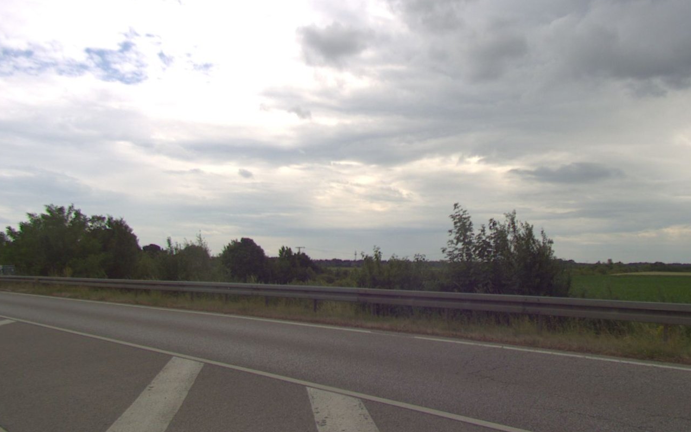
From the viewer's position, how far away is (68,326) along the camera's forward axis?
12411 mm

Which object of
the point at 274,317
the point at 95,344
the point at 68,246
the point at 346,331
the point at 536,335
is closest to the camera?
the point at 536,335

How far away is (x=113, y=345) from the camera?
30.7 feet

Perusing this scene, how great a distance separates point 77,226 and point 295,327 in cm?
2853

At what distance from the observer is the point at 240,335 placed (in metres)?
10.4

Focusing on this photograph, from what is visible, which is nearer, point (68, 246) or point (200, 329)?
point (200, 329)

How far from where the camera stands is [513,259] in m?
13.5

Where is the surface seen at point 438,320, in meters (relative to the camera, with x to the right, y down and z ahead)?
(1.94, 2.09, 10.97)

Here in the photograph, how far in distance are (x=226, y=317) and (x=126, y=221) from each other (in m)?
26.2

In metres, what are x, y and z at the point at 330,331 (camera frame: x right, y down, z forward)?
(-0.28, 2.22, 10.66)

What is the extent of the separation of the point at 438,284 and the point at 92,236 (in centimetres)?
3365

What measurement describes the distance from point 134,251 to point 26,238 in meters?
6.60

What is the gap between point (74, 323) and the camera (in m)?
13.0

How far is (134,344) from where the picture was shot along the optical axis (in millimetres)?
9470

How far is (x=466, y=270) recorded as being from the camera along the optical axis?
1296 cm

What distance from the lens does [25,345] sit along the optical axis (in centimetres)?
968

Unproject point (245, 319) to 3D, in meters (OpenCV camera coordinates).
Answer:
(-2.39, 2.43, 13.05)

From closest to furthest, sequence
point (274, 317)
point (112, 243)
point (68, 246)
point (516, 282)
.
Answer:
point (516, 282) → point (274, 317) → point (68, 246) → point (112, 243)

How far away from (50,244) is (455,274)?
2837 centimetres

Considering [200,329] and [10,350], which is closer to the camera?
[10,350]

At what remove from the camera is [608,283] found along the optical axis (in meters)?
20.8

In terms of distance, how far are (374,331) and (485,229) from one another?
3.96 metres

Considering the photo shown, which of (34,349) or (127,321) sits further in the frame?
(127,321)
